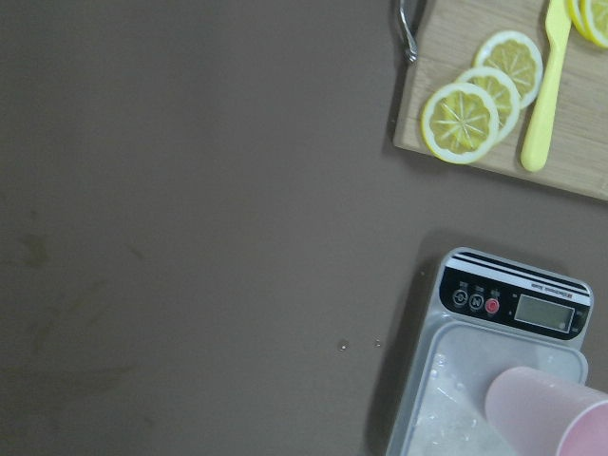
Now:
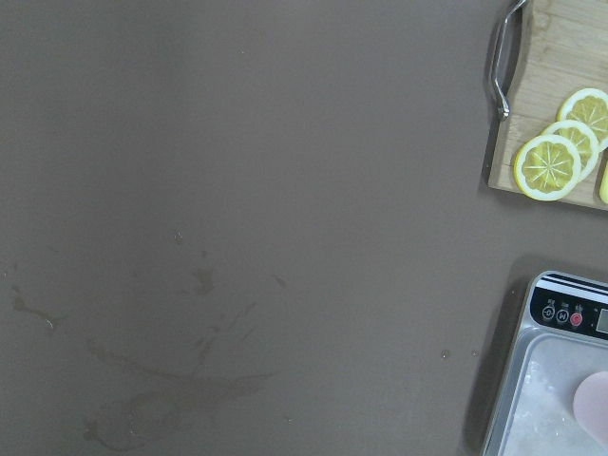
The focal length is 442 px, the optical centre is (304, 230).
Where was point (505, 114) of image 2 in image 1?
[413, 57]
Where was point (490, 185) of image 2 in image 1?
[396, 144]
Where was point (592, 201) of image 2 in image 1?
[513, 168]
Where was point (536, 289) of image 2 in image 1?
[446, 269]
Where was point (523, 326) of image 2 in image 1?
[431, 312]
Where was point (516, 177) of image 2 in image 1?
[423, 133]
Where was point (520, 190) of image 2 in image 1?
[428, 150]
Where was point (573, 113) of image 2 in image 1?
[491, 59]
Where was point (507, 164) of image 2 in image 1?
[414, 118]
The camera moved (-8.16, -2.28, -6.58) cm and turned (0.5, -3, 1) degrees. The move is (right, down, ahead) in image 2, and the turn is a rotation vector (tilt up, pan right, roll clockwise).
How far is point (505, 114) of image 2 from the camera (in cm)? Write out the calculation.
In image 1: (413, 57)
Lens distortion: small
Without the rotation = (413, 57) rotated by (-0.5, 3, -1) degrees = (434, 57)
Parallax in x = 434 - 505 = -71 px
Pixels from centre = 434 - 304 = 130 px
Depth = (focal length * move right - pixels from centre * move ahead) / parallax = (442 * (-8.16) - 130 * (-6.58)) / (-71) = (-3606.72 - (-855.4)) / (-71) = -2751.32 / (-71) = 38.8 cm
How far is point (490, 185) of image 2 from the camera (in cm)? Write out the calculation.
In image 1: (396, 144)
Lens distortion: small
Without the rotation = (396, 144) rotated by (-0.5, 3, -1) degrees = (419, 145)
Parallax in x = 419 - 490 = -71 px
Pixels from centre = 419 - 304 = 115 px
Depth = (focal length * move right - pixels from centre * move ahead) / parallax = (442 * (-8.16) - 115 * (-6.58)) / (-71) = (-3606.72 - (-756.7)) / (-71) = -2850.02 / (-71) = 40.1 cm
